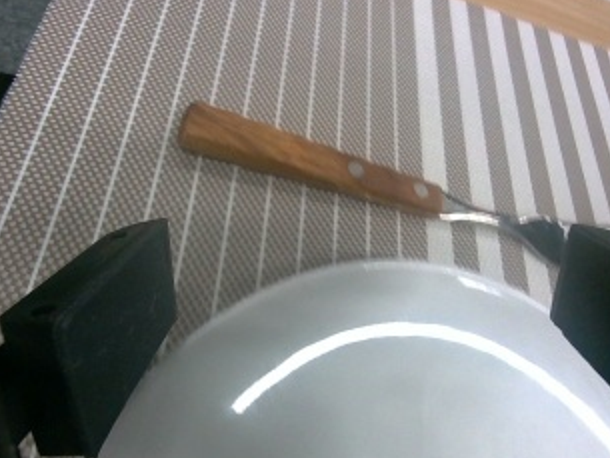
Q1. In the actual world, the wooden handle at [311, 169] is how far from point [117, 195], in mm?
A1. Roughly 65 mm.

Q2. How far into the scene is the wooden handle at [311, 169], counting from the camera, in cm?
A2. The wooden handle at [311, 169] sits about 15.5 cm away.

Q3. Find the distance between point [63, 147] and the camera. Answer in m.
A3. I'd say 0.146 m.

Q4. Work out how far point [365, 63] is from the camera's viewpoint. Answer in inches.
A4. The depth is 7.8 in.

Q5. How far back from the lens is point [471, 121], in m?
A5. 0.201 m or so.

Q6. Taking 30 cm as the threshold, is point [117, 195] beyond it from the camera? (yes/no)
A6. no

